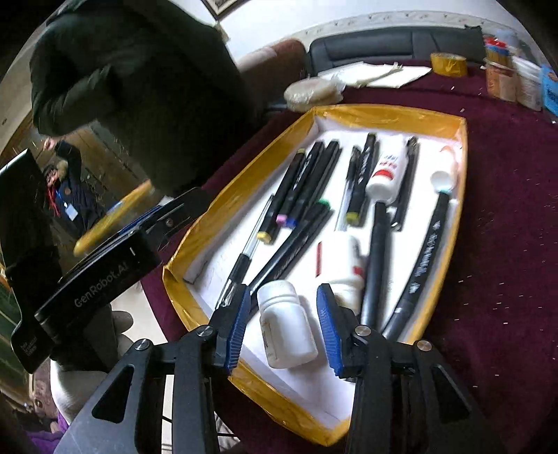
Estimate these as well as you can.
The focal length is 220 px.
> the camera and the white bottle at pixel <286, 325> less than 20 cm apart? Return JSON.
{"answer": true}
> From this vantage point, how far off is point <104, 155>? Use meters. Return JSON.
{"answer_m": 1.934}
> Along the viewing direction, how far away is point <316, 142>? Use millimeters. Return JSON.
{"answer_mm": 279}
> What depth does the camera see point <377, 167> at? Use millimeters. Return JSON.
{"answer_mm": 182}
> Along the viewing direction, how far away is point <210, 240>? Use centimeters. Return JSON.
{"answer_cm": 24.7}
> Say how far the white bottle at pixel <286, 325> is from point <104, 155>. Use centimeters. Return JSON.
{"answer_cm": 312.7}
